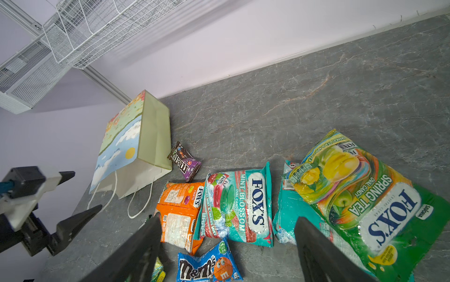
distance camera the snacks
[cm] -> 29.1
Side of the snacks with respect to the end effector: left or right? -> right
